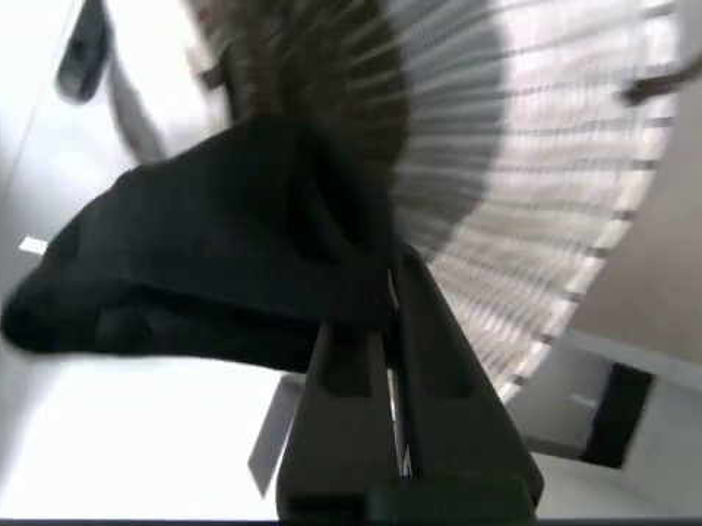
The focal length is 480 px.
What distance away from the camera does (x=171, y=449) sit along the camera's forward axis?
2.211 feet

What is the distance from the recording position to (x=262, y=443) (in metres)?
0.707

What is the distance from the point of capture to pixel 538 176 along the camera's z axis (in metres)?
0.399

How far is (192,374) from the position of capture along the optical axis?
0.672 m

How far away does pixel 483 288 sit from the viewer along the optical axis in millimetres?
379

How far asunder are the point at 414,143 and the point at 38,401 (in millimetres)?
572

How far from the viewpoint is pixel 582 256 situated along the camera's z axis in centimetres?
32.9

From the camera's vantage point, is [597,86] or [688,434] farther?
[688,434]

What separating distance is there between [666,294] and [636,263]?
0.257 ft

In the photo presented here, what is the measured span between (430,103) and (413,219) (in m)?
0.142

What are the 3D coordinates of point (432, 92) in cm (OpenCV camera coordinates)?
(9.0, -19.1, 53.0)

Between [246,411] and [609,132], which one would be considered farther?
[246,411]

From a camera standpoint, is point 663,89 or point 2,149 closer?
point 663,89

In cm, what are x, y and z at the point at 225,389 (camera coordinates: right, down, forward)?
(-18.7, 18.8, 69.6)

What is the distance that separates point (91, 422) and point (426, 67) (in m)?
0.620

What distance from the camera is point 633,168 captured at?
33.0 cm

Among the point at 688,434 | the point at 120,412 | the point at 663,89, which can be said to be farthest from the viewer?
the point at 688,434

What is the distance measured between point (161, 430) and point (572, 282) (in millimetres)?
587

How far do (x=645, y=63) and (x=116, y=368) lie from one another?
0.658 m

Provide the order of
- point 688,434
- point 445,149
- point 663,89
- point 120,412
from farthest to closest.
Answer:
1. point 688,434
2. point 120,412
3. point 445,149
4. point 663,89

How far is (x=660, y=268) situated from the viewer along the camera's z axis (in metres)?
0.864

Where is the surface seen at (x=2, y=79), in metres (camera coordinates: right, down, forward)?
(-0.396, -0.209, 0.516)

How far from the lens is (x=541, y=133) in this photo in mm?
407
